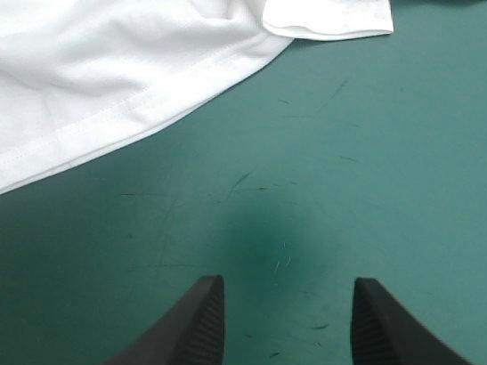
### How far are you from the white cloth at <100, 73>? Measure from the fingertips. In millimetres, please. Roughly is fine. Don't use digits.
Two hundred three millimetres

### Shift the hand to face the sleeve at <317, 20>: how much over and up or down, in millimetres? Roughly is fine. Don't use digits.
Eighteen millimetres to the right, seventy-seven millimetres up

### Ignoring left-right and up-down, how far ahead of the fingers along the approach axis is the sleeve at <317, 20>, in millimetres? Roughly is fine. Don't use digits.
One hundred eighty-five millimetres

